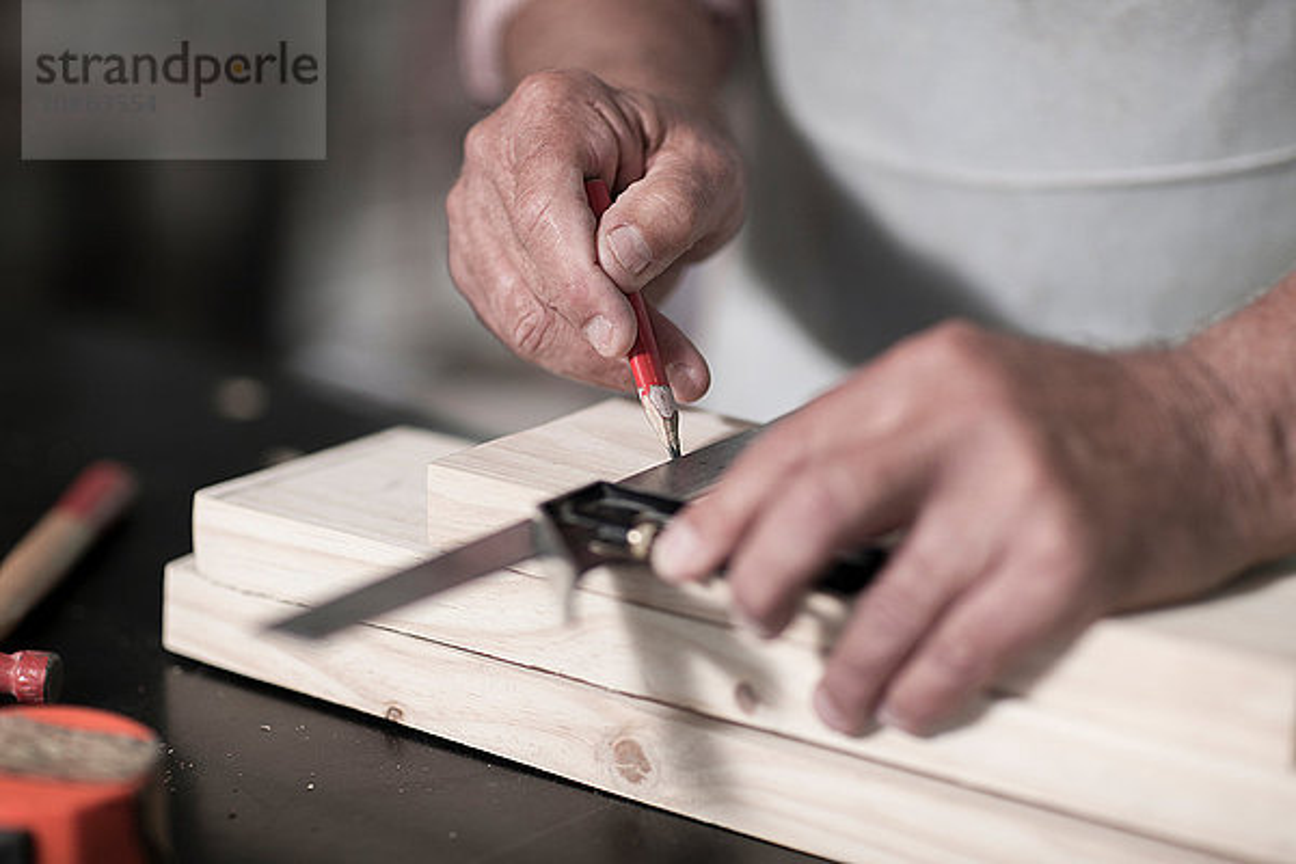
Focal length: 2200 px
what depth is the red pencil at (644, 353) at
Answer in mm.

Its depth is about 820mm.

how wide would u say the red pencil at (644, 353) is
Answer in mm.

Something like 11mm.

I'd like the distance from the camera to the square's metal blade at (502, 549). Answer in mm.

Around 701mm.

